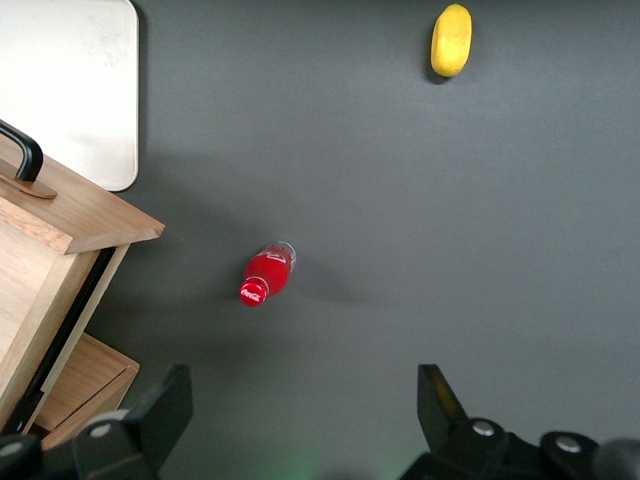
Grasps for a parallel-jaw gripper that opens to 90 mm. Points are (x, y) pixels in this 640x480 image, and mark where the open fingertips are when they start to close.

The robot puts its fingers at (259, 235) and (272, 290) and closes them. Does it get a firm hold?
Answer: No

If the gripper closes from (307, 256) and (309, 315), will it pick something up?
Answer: No

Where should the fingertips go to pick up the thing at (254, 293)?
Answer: [[238, 275], [274, 299]]

